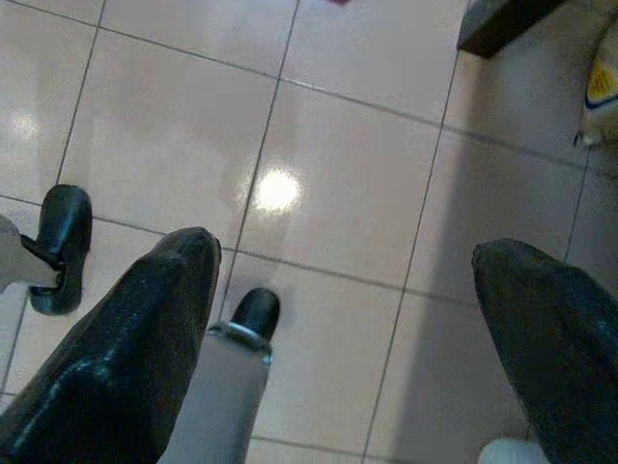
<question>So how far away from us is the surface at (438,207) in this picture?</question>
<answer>26.3 in.</answer>
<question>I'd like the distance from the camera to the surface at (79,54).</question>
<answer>23.8 in.</answer>
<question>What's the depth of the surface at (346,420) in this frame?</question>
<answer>25.9 in.</answer>
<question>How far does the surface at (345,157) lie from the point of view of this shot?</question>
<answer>25.5 in.</answer>
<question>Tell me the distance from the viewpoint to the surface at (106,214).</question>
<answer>24.3 in.</answer>
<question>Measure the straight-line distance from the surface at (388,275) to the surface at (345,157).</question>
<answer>8.3 in.</answer>
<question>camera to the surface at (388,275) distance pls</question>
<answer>26.1 in.</answer>
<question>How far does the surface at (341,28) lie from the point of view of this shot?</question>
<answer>25.0 in.</answer>
